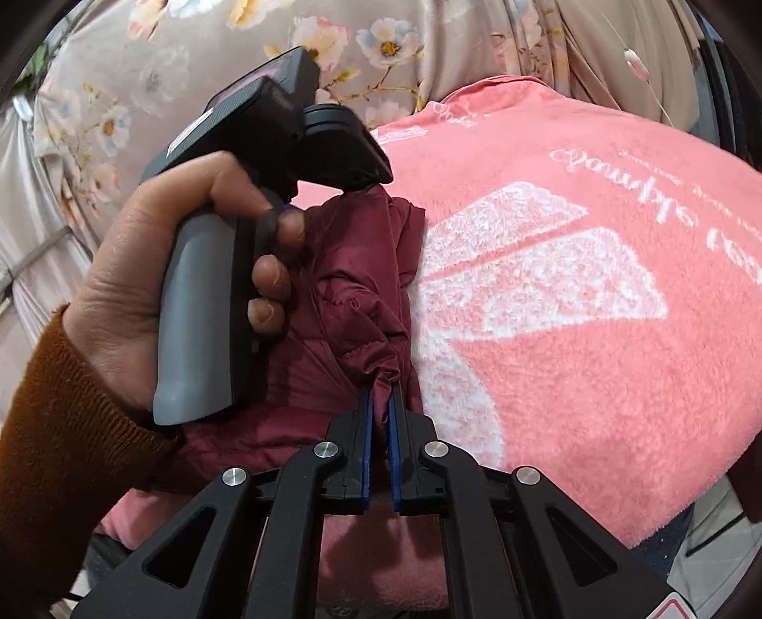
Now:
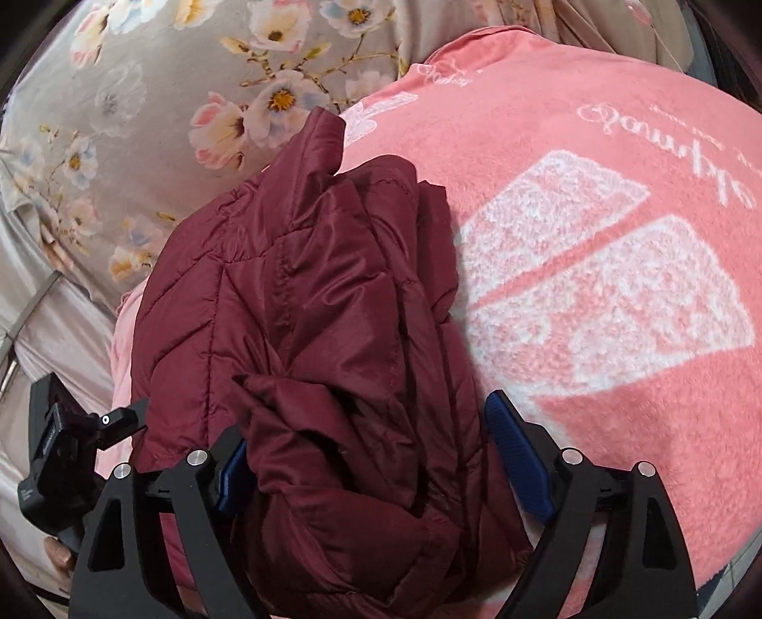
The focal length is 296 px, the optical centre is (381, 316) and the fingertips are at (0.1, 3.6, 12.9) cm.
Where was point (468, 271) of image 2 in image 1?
[420, 260]
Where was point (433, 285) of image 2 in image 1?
[400, 266]
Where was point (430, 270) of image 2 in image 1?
[400, 257]
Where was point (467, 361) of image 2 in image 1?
[408, 313]
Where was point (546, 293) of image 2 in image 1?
[473, 274]
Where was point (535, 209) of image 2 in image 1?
[485, 221]
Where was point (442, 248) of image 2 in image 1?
[411, 246]
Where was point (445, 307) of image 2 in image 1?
[403, 280]
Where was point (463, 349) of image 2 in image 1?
[407, 307]
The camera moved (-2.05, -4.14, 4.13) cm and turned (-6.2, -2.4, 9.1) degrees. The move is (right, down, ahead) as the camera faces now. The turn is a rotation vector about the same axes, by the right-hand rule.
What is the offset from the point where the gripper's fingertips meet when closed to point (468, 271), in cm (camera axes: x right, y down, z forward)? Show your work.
Match in image 1: (420, 260)
Lens distortion: small
With the camera's turn undone = (420, 260) rotated by (6.2, 2.4, -9.1) degrees = (422, 219)
Parallax in y = 219 − 271 = -52 px
Pixels from centre = 219 − 316 = -97 px
Depth = (focal length × move down − pixels from centre × move ahead) / parallax = (296 × (-4.14) − (-97) × 4.13) / (-52) = (-1225.44 − (-400.61)) / (-52) = -824.83 / (-52) = 15.9 cm
Right of the camera ≈ 4.9 cm
Down from the camera ≈ -2.6 cm
Offset = (right, down, depth) − fingertips = (4.9, -2.6, 15.9) − (0.1, 3.6, 12.9) = (4.8, -6.2, 3.0) cm
Would closing now pinch that exact spot? no
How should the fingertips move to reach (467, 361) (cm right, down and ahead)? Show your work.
Match in image 1: (408, 313)
Lens distortion: small
With the camera's turn undone = (408, 313) rotated by (6.2, 2.4, -9.1) degrees = (417, 276)
Parallax in y = 276 − 361 = -85 px
Pixels from centre = 276 − 316 = -40 px
Depth = (focal length × move down − pixels from centre × move ahead) / parallax = (296 × (-4.14) − (-40) × 4.13) / (-85) = (-1225.44 − (-165.2)) / (-85) = -1060.24 / (-85) = 12.5 cm
Right of the camera ≈ 3.8 cm
Down from the camera ≈ 1.9 cm
Offset = (right, down, depth) − fingertips = (3.8, 1.9, 12.5) − (0.1, 3.6, 12.9) = (3.7, -1.7, -0.4) cm
Would closing now pinch that exact spot? maybe
